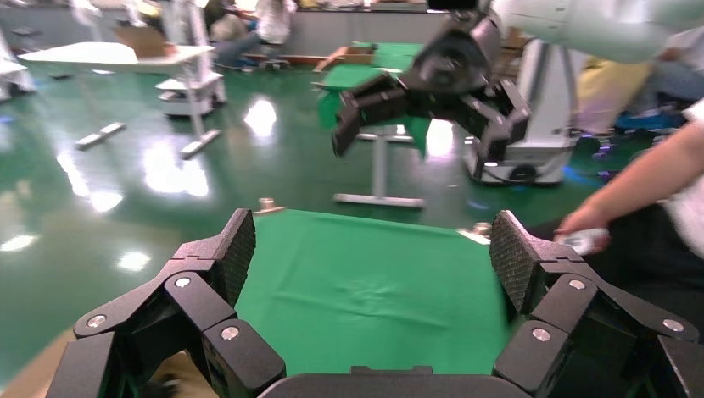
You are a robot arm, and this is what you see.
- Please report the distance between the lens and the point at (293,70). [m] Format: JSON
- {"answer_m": 5.72}
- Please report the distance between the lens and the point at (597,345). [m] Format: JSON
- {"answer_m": 0.10}
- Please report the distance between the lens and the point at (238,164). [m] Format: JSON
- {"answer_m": 3.19}
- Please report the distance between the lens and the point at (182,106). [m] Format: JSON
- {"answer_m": 4.16}
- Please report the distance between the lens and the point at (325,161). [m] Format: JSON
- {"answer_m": 3.22}
